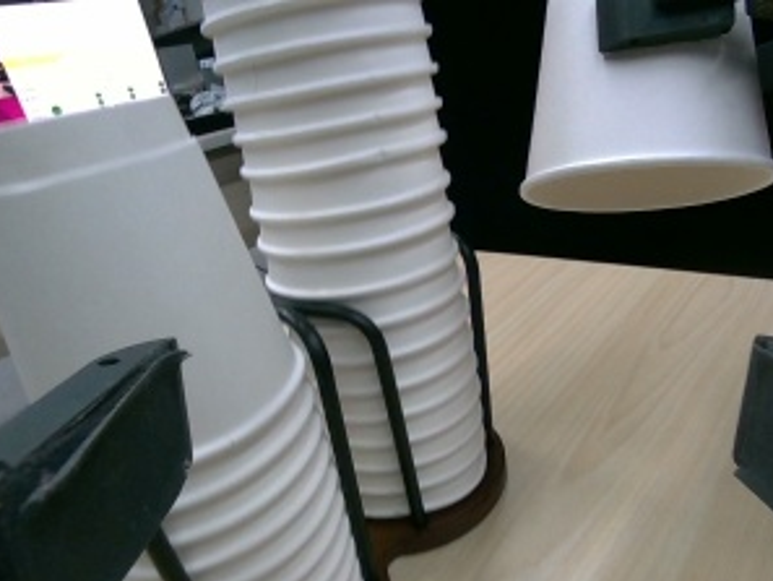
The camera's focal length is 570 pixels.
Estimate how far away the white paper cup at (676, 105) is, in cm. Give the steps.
Actual span ≈ 7.0 cm
Edges: (537, 105), (758, 105)
Span in the image = 758 − 537 = 221 px
Distance = focal length × actual span ÷ span in the image = 570 × 7.0 ÷ 221 = 18.1 cm
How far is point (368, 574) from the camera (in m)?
0.23
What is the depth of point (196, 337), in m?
0.16
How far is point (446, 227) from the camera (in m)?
0.24
